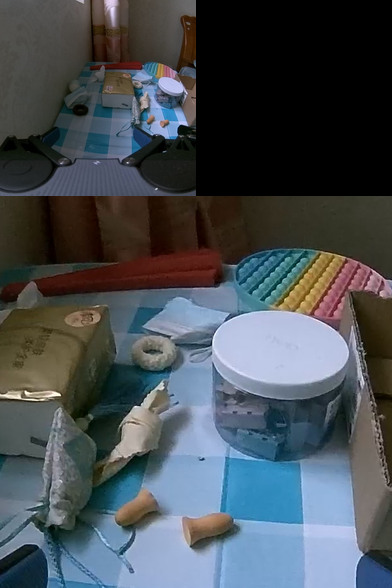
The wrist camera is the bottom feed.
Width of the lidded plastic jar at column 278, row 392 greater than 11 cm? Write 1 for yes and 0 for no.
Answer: 0
